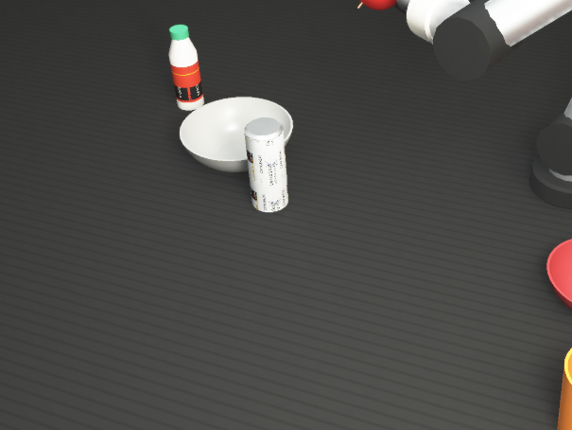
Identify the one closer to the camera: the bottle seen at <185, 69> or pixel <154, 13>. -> bottle seen at <185, 69>
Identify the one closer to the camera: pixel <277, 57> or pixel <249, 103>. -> pixel <249, 103>
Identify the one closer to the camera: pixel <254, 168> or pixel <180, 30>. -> pixel <254, 168>
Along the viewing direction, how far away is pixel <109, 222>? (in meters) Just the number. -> 1.08
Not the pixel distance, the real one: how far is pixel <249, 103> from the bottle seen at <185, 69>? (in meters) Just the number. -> 0.13
